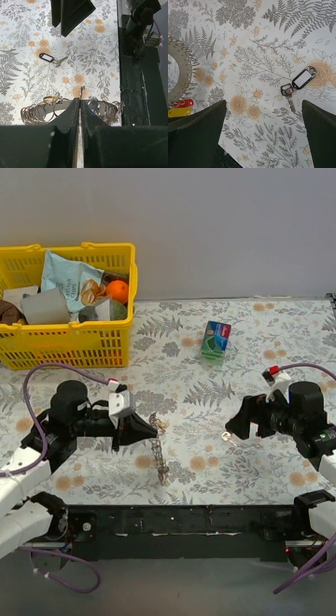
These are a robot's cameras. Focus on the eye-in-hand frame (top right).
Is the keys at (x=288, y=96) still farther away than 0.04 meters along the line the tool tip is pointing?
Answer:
yes
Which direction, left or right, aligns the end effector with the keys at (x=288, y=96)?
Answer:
right
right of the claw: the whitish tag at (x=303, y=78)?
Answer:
yes
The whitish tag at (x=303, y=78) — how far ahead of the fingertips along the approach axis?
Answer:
0.081 meters
